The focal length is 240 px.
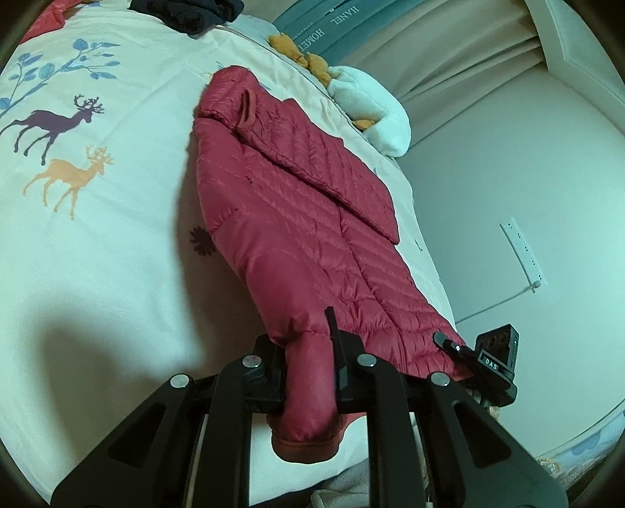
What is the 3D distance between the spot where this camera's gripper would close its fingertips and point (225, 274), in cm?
9.1

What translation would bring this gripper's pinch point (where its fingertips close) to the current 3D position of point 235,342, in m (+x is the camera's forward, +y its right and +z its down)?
(0.034, -0.055, 0.031)

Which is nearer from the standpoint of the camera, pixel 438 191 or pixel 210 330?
pixel 210 330

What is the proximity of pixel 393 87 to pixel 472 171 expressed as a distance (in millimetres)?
748

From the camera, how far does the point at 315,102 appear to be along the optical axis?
65.6cm

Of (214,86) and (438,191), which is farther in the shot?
(438,191)

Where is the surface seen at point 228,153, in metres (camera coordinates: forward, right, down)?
(0.196, -0.073, -0.091)

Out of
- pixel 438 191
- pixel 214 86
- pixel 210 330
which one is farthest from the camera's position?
pixel 438 191

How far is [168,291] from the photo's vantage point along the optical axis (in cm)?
14.4

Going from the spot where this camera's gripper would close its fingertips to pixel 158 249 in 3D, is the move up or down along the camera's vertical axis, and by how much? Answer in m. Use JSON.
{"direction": "up", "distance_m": 0.038}

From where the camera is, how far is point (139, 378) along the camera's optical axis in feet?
0.331

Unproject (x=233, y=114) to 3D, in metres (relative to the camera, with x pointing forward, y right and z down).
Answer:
(0.253, -0.094, -0.174)

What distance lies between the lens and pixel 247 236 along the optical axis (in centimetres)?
12.2

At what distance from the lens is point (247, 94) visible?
26.8cm

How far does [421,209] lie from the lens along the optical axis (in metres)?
1.416

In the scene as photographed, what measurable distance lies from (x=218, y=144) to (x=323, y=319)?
0.618 ft

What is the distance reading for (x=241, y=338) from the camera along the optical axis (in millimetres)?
170

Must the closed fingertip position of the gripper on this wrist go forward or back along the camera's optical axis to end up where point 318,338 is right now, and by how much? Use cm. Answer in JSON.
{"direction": "back", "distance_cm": 4.5}

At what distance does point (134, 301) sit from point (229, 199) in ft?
0.300

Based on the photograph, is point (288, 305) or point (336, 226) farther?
point (336, 226)

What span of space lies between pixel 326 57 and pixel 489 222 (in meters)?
1.330

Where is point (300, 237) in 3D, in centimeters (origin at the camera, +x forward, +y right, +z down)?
(24.0, -0.9, -1.6)

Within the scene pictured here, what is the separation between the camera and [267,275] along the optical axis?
4.17 inches

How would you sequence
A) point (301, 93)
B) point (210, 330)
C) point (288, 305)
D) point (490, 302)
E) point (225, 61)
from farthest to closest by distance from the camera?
point (490, 302)
point (301, 93)
point (225, 61)
point (210, 330)
point (288, 305)

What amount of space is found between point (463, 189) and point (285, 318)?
1537 millimetres

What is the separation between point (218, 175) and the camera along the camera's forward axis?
0.159 meters

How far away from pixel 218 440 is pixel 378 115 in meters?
1.022
